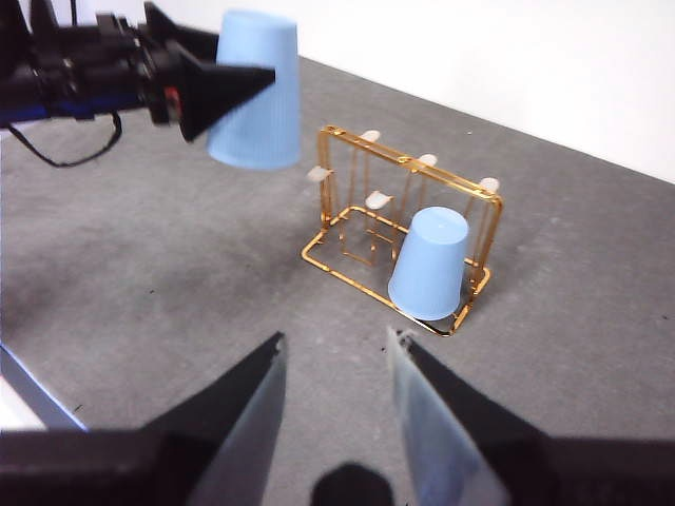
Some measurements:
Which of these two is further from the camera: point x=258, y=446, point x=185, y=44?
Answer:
point x=185, y=44
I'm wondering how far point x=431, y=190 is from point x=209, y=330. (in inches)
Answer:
approx. 15.3 inches
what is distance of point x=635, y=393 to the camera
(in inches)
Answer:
approx. 20.0 inches
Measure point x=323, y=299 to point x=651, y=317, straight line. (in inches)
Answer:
approx. 15.6 inches
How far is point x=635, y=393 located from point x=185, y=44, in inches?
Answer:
approx. 21.7 inches
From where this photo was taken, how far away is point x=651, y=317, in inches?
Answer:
approx. 22.6 inches
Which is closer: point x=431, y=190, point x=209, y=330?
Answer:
point x=209, y=330
